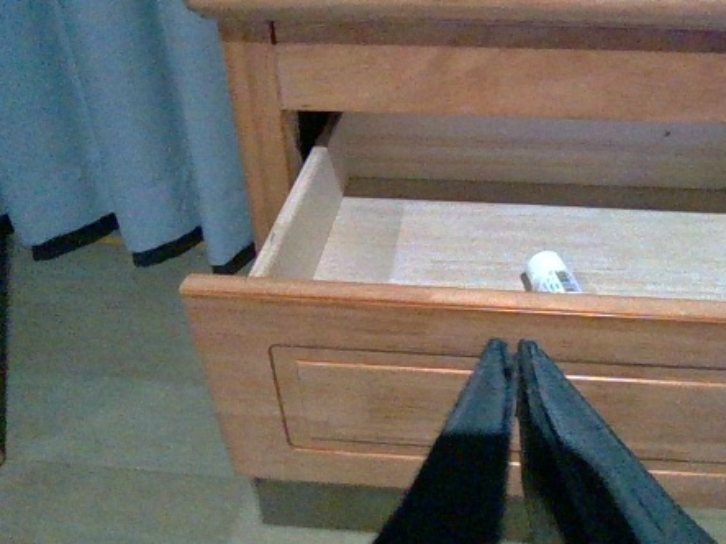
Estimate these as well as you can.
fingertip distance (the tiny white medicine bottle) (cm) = 34
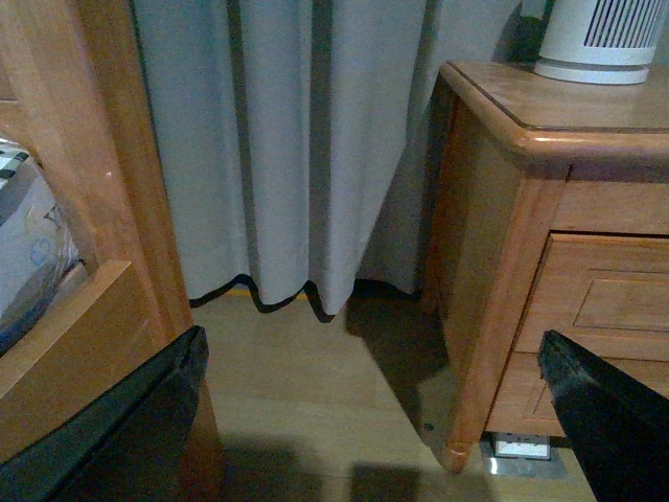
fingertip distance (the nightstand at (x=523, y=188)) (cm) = 31
